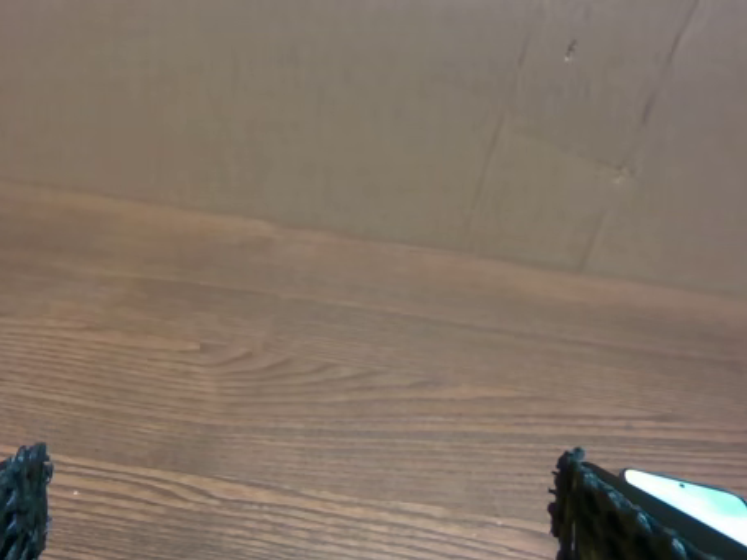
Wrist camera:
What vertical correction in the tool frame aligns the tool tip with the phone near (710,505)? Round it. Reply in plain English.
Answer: The phone near (710,505) is 18 cm down.
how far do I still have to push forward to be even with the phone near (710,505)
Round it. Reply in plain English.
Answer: 16 cm ahead.
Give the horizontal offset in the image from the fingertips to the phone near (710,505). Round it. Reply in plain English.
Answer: From here, 25 cm to the right.
